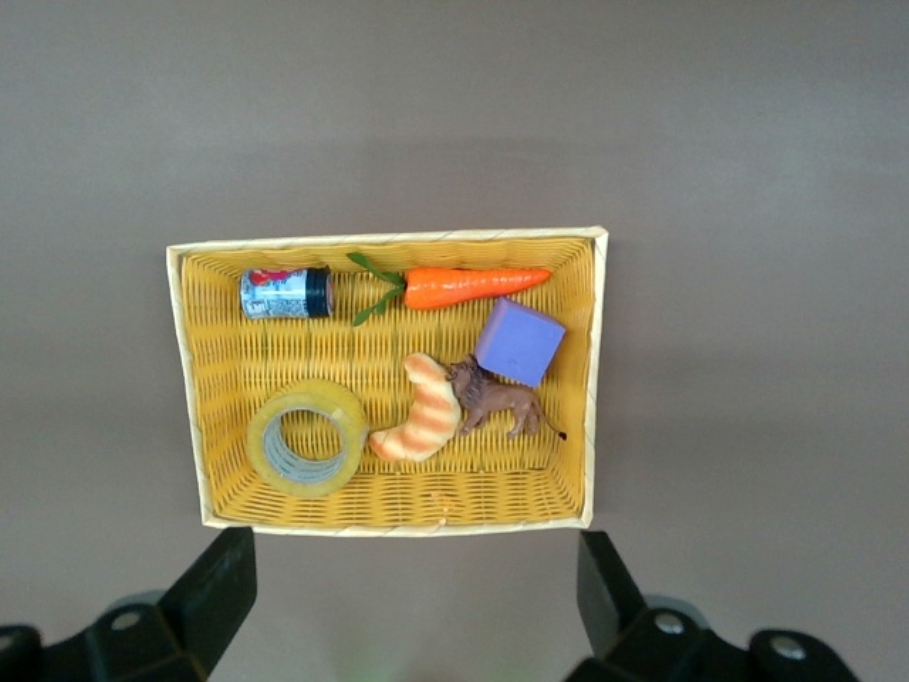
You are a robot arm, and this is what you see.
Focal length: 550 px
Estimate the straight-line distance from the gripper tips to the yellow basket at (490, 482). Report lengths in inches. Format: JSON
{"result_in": 16.9}
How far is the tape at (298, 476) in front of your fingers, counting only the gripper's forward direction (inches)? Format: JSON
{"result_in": 14.9}
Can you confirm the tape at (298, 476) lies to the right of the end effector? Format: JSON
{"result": false}
